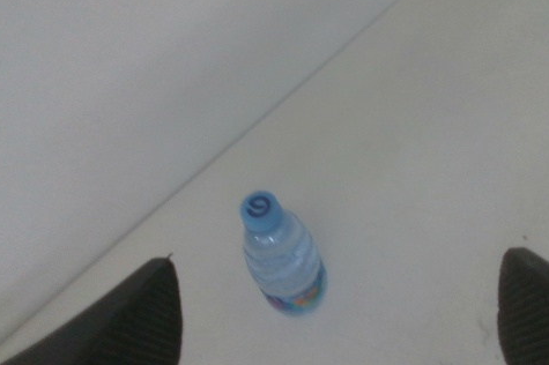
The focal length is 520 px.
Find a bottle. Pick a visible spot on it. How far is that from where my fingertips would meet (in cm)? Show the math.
Where the fingertips would meet: at (338, 294), depth ≈ 11.9 cm
Bottle: at (281, 252), depth ≈ 44.0 cm
Ahead = object depth − fingertip depth = 44.0 − 11.9 = 32.1 cm
Right of the fingertips ≈ -3.7 cm
Down from the fingertips ≈ 4.8 cm
Straight-line distance = √(ahead² + right² + down²) = √(32.1² + (-3.7)² + 4.8²) = 32.7 cm
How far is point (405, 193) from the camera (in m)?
0.58
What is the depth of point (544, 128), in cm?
59.6
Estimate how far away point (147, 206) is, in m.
0.64
